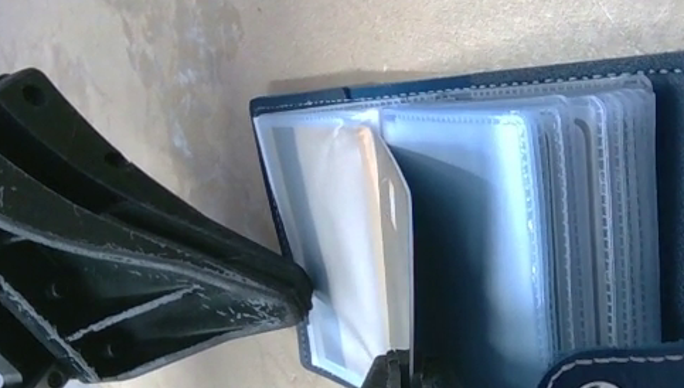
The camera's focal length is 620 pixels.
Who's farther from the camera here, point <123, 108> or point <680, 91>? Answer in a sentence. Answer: Checking point <123, 108> against point <680, 91>, the farther from the camera turns out to be point <123, 108>.
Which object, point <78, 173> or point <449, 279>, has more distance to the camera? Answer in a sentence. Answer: Seen from the camera, of point <78, 173> and point <449, 279> the further one is point <78, 173>.
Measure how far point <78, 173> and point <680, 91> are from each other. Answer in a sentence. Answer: The estimated distance from point <680, 91> to point <78, 173> is 185 millimetres.
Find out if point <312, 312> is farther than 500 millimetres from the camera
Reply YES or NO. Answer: NO.
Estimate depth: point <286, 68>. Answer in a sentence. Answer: Point <286, 68> appears at a camera distance of 215 millimetres.
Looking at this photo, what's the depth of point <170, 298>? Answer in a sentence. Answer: The camera sees point <170, 298> at a depth of 213 millimetres.
